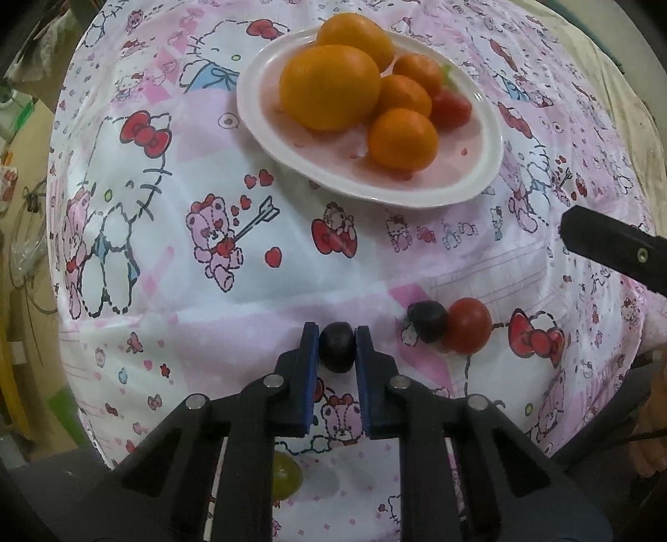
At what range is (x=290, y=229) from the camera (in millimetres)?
133

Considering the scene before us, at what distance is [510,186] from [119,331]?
0.280m

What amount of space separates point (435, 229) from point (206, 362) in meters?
0.151

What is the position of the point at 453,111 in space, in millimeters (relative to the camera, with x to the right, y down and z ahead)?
(88, -116, 151)

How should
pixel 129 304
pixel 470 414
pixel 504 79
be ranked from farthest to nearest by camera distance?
pixel 504 79 → pixel 129 304 → pixel 470 414

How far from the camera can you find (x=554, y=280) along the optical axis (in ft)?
0.500

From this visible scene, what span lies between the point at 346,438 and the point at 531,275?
0.172 m

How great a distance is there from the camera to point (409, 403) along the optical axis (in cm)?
6.7

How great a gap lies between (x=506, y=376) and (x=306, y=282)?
0.142 meters

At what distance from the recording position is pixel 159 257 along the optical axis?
0.356ft

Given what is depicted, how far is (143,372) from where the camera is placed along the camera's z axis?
97 mm

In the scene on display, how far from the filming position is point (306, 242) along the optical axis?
0.134 metres

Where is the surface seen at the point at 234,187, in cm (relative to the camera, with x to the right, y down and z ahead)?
(-5.5, -4.3, 12.8)

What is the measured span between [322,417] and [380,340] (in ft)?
0.174

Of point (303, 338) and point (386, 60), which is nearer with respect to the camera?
point (303, 338)

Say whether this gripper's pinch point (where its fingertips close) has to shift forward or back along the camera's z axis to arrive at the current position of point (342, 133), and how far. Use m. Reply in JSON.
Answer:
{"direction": "forward", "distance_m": 0.027}

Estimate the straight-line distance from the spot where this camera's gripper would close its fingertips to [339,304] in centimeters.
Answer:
1.6

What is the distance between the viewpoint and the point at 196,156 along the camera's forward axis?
0.124m

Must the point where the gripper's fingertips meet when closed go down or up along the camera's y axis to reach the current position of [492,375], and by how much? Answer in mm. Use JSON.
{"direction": "down", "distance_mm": 35}

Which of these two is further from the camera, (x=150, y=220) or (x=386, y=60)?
(x=386, y=60)

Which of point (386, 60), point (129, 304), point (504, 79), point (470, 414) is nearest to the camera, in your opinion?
point (470, 414)

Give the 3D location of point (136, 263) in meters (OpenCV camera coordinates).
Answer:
(-0.102, -0.002, 0.103)

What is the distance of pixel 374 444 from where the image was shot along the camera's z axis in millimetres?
116

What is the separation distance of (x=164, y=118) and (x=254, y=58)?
7.8 cm

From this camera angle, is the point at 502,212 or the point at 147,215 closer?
the point at 147,215

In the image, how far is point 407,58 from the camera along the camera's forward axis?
0.147 meters

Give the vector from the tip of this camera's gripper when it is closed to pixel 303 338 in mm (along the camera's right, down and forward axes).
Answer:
(-13, -5, -25)
